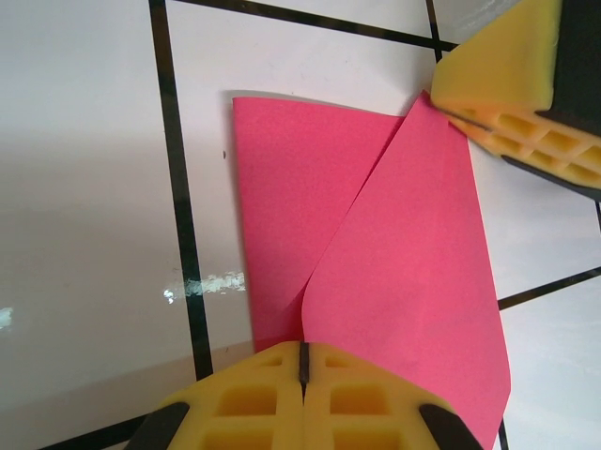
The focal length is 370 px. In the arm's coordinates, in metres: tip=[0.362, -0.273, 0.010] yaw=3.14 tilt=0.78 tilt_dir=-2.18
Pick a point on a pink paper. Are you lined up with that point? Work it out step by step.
Pink paper: at (399, 294)
Spot straight below the gripper: (297, 359)
Offset right in the image ≈ 0.035 m
Offset up in the image ≈ 0.016 m
Image right, in the arm's axes = (cos(yaw), sin(yaw)) = (cos(3.14), sin(3.14)) = (-1.000, 0.002)
Image up, in the arm's axes = (-sin(yaw), cos(yaw)) = (-0.002, -1.000)
Move = offset right × image right + offset up × image up = 0.035 × (-1.000, 0.002) + 0.016 × (-0.002, -1.000) = (-0.035, -0.016) m
Target = tip + move = (0.362, -0.273) + (-0.035, -0.016) = (0.327, -0.289) m
Length of the move = √((-0.035)² + (-0.016)²) = 0.038 m
Lined up (within 0.02 m)? 0.038 ≥ 0.02, so no
